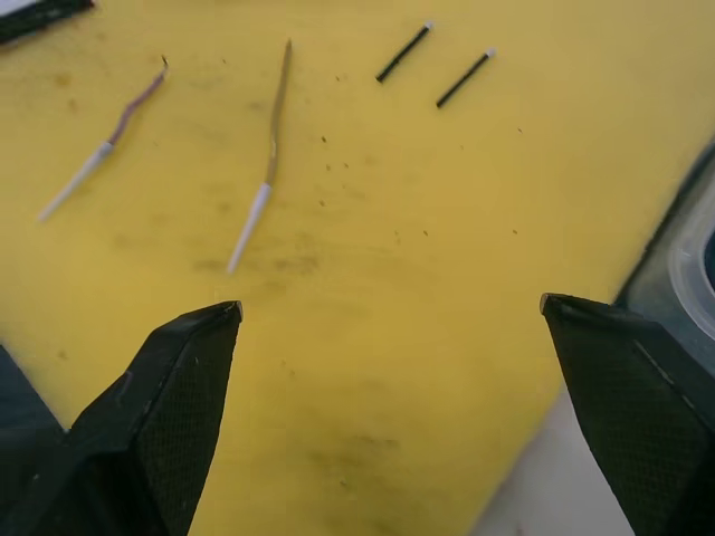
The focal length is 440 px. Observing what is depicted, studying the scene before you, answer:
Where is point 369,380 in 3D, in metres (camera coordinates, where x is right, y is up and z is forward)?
(0.005, -0.046, 0.172)

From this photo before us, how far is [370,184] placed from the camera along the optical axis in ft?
0.692

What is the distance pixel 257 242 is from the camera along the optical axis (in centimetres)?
19.3

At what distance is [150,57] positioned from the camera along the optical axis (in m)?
0.229

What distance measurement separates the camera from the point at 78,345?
0.167 metres

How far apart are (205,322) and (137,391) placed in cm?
2.1

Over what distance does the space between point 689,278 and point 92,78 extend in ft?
0.956

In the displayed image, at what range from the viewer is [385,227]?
0.202 m

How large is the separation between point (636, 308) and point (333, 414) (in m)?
0.144

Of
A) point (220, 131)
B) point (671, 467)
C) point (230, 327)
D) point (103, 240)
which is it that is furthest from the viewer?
point (220, 131)

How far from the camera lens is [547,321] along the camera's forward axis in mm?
100

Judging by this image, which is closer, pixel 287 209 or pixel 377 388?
pixel 377 388

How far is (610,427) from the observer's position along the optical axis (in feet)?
0.253

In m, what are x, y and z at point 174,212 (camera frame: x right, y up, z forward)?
(-0.082, 0.023, 0.194)

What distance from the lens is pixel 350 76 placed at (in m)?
0.239

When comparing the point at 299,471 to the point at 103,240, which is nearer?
the point at 299,471

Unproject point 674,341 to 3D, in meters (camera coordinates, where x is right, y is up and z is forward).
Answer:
(0.052, -0.013, 0.070)

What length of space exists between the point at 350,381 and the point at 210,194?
106mm

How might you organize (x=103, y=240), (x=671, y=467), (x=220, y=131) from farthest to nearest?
(x=220, y=131)
(x=103, y=240)
(x=671, y=467)

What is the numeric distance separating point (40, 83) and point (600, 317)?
0.876ft

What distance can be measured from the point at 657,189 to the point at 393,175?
148mm

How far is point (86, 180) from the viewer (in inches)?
7.73

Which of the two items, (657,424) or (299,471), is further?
(299,471)
